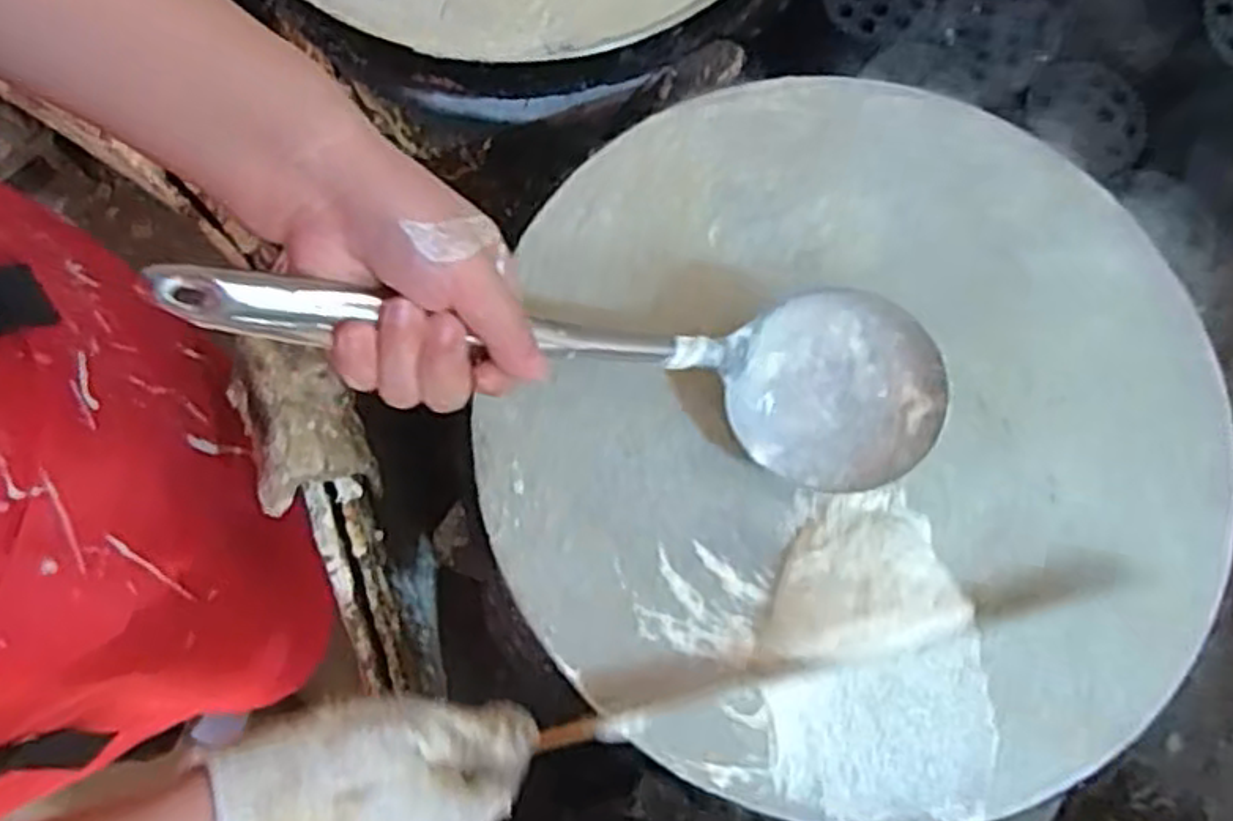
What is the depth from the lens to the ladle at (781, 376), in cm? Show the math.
Edge pixels: (161, 306), (932, 336)
Actual span across the line of sight ≈ 31.7 cm
Apparent span = sqrt((932 - 161)^2 + (336 - 306)^2) = 772 px
Focal length ≈ 970 px
Depth = focal length * actual span / apparent span = 970 * 31.7 / 772 = 39.8 cm
